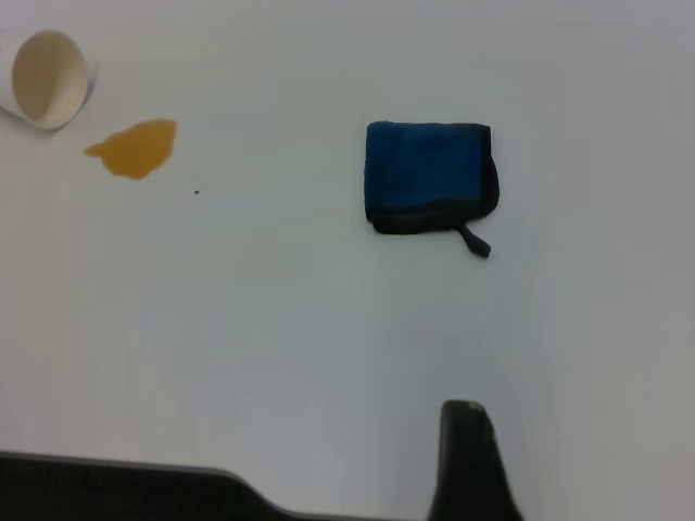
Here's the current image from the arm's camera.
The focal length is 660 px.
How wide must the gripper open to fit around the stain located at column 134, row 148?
That'd be about 7.2 cm.
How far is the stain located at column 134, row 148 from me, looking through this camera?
It's 62.2 cm away.
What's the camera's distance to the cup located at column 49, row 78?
63.4 cm from the camera.
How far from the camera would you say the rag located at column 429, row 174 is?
Approximately 57.8 cm.
